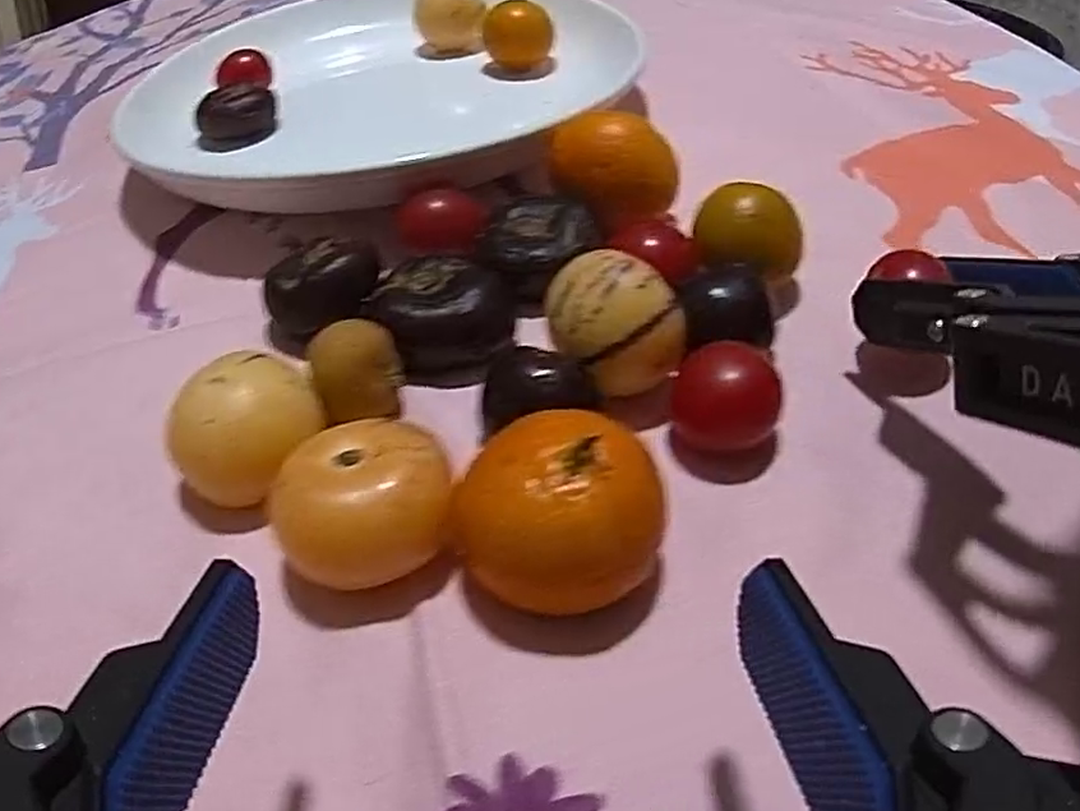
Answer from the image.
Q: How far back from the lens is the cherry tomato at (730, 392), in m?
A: 0.190 m
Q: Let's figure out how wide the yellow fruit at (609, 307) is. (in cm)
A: 3.9 cm
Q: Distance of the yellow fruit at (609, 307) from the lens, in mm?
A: 199 mm
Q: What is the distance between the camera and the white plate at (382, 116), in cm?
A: 36.2 cm
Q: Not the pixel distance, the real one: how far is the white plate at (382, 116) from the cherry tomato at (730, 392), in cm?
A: 24.2 cm
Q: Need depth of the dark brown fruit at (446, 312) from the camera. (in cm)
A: 22.8 cm
